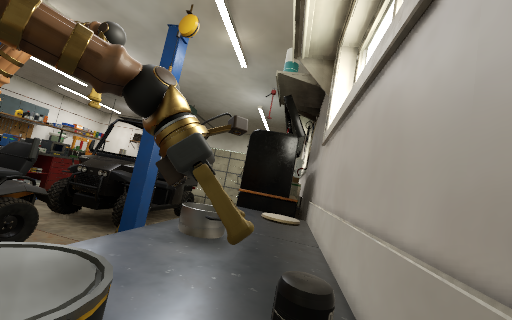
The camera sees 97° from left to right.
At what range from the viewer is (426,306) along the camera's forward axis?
0.719 feet

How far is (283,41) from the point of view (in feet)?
9.345

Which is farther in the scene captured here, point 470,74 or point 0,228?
point 0,228

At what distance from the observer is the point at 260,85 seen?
13.873 feet

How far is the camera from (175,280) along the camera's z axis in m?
0.409

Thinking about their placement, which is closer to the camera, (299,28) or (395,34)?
(395,34)

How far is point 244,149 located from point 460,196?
27.488 ft

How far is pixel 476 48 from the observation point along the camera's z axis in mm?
240

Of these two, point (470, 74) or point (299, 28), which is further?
point (299, 28)

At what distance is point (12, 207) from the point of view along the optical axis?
7.284ft

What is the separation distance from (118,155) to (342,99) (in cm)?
421.0

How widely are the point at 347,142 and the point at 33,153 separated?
3.235 metres

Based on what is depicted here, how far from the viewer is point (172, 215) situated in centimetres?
550.9

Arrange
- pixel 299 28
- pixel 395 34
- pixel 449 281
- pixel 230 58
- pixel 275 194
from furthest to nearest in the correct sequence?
1. pixel 230 58
2. pixel 275 194
3. pixel 299 28
4. pixel 395 34
5. pixel 449 281

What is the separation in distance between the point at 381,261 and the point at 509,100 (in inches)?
9.66

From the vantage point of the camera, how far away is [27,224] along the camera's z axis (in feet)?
7.819

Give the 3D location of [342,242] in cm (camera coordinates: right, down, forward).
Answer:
(21.5, 20.5, 56.3)

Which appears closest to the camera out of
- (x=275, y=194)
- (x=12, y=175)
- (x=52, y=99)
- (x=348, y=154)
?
(x=348, y=154)

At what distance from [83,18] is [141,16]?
1011mm

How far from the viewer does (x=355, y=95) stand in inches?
28.00

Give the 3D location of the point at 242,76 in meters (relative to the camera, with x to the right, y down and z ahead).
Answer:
(-0.239, -1.478, 4.006)

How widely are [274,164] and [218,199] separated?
162.0 centimetres

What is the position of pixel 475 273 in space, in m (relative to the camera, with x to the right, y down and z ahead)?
(0.189, 0.098, 0.195)
